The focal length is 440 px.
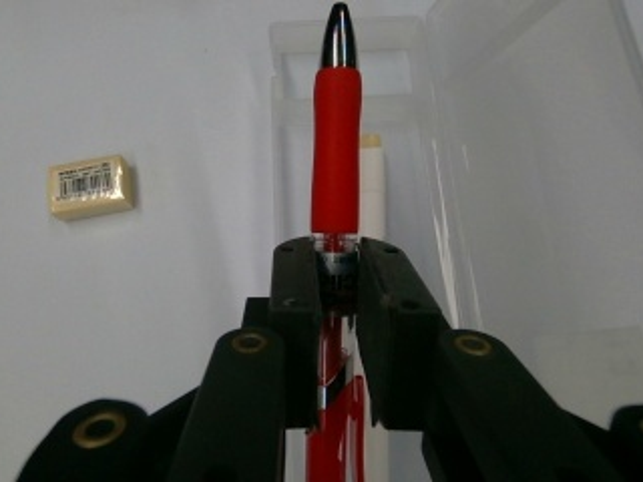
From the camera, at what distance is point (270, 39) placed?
0.717ft

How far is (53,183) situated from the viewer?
180 millimetres

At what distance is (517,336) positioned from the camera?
0.18 m

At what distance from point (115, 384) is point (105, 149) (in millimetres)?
107

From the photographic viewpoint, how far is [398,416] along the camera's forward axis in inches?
2.74

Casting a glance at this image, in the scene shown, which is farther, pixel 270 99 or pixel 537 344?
pixel 270 99

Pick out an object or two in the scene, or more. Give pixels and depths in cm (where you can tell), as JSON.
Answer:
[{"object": "red pen", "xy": [334, 159], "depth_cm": 9.2}, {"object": "open clear plastic case", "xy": [509, 201]}, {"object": "cream stick", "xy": [372, 185], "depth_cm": 19.9}, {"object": "eraser", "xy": [89, 187], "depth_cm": 18.0}]

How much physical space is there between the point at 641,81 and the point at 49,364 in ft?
0.99

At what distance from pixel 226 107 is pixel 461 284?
0.14 m

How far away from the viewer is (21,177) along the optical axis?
0.636 feet

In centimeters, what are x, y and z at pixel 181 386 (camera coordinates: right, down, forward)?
(-5.6, 5.9, 17.2)

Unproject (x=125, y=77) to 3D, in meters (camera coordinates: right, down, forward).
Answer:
(-0.098, -0.082, 0.212)

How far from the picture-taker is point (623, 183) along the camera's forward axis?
20.6 cm

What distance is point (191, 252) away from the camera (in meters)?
0.19

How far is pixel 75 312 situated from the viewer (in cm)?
17.8

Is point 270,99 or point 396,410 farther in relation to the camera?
point 270,99

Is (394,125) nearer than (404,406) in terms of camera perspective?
No

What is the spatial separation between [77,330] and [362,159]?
14.5cm
